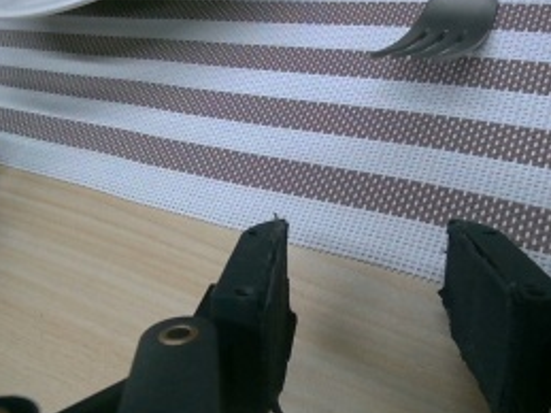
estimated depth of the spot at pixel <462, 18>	5.4 inches.
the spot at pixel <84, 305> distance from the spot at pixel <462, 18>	5.8 inches.
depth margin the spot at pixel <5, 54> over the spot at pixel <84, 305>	3.8 inches.
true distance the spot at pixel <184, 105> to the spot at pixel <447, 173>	4.0 inches.
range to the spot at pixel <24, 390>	5.8 inches.
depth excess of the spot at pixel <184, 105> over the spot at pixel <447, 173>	2.2 inches.
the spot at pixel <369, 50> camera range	6.1 inches.
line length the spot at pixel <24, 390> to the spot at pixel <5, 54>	7.0 inches.
